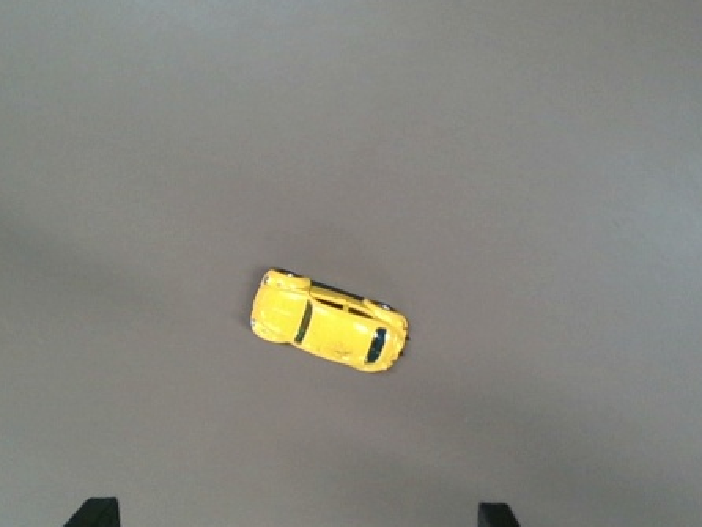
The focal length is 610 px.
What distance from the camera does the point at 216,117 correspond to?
1.340 ft

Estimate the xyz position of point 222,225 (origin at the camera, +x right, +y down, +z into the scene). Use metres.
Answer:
(-0.088, -0.026, 0.420)

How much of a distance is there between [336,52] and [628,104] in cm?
19.1

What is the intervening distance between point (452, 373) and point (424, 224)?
10.8cm

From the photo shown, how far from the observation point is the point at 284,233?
0.42m

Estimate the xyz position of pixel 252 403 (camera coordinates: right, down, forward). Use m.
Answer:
(-0.072, 0.103, 0.440)

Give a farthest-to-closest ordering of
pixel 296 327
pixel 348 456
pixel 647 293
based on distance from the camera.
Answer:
pixel 348 456 > pixel 647 293 > pixel 296 327

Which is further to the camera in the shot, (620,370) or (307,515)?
(307,515)

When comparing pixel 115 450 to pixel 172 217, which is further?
pixel 115 450

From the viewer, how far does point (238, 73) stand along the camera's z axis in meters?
0.40

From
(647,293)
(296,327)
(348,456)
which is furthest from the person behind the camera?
(348,456)

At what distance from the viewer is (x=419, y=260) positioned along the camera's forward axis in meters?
0.42

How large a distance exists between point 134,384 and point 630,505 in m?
0.38

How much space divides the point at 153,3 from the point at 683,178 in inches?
14.33

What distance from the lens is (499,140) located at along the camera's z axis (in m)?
0.40

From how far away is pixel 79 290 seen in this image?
431 millimetres

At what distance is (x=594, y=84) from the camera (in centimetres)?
39.6

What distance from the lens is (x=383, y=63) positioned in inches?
15.71

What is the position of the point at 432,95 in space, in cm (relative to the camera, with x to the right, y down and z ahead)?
(5.2, -10.9, 40.1)

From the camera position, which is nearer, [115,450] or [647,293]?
[647,293]

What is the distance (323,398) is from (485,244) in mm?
159

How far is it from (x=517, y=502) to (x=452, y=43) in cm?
32.7

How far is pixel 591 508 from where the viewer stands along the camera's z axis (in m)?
0.44
